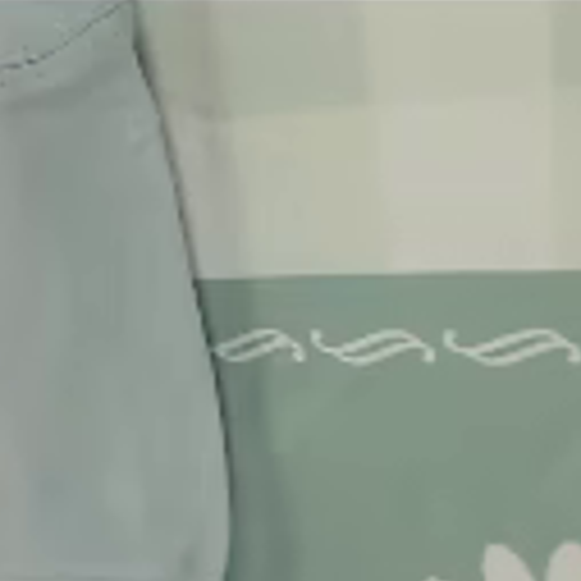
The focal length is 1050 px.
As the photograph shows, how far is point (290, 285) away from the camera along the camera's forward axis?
0.959 feet

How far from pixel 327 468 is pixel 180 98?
114 mm

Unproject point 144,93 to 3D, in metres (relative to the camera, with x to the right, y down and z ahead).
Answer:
(-0.039, -0.051, 0.285)

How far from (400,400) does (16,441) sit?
13.9 centimetres

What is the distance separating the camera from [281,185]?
0.923 feet

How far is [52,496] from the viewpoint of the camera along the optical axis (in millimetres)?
356

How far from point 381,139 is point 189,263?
0.228 ft

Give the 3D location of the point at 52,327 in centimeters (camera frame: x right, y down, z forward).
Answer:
(-7.5, 1.1, 32.8)

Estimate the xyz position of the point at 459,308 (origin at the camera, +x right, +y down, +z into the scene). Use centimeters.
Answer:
(4.4, 0.5, 27.7)

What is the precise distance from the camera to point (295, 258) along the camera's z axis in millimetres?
288

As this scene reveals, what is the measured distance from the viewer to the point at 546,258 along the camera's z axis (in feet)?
0.866

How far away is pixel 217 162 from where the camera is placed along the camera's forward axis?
28.5cm

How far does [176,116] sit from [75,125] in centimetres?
3.2

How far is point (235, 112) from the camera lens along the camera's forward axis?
0.278 metres

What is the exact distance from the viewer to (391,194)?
0.891 feet

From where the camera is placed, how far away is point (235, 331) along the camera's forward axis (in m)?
0.304

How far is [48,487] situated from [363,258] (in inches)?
5.81

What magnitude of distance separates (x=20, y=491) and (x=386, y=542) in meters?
0.133
